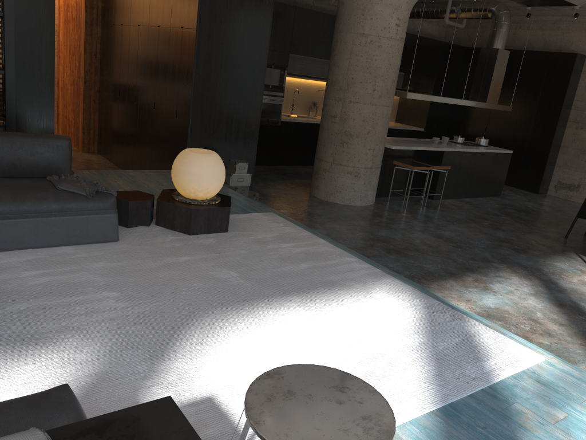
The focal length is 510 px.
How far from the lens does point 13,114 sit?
4.91 metres

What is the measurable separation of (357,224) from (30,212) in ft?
14.5

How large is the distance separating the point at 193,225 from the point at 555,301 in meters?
3.72

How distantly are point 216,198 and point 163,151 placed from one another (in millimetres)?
2553

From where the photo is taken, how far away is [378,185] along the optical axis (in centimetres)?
864

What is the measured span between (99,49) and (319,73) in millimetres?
4793

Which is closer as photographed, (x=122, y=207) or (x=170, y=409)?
(x=170, y=409)

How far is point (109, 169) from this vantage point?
26.3 ft

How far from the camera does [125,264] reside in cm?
345

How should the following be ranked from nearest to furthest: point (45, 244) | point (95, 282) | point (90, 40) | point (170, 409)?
point (170, 409)
point (95, 282)
point (45, 244)
point (90, 40)

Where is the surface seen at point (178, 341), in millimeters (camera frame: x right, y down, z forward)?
(-589, 627, 2616)

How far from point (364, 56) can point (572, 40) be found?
6.33 m

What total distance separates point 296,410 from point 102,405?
1015 mm

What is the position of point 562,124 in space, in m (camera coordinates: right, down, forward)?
(5.83, -2.06, 10.98)

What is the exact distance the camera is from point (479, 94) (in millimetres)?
9737

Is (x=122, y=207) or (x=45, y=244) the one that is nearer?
(x=45, y=244)

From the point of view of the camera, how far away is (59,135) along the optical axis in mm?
3977

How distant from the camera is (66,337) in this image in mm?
2514

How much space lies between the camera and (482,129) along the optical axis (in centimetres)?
1229

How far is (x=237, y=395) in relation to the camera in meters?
2.26

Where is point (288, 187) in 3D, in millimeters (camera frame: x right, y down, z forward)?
(-72, -554, 8552)

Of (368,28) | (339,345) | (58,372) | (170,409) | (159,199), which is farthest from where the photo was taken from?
(368,28)

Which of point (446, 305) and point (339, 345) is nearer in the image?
point (339, 345)
